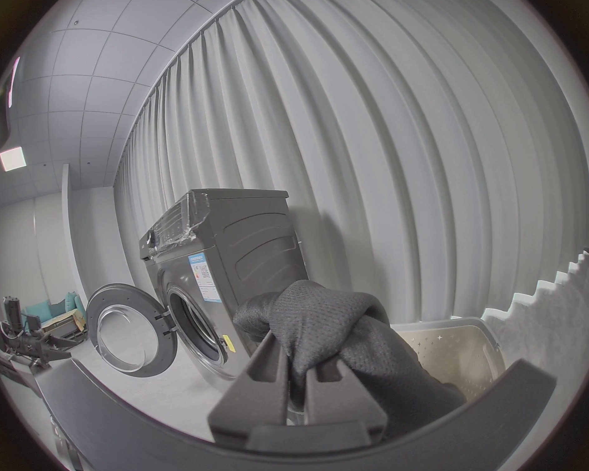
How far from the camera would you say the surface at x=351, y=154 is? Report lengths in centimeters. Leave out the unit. 69.4
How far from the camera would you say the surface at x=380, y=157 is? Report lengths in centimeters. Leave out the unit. 57.9
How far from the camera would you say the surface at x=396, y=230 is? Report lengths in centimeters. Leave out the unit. 62.2
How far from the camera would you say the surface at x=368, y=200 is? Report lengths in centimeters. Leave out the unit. 70.2
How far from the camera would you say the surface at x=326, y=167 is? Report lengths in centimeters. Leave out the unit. 67.2
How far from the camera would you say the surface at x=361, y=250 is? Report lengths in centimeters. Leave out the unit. 73.2
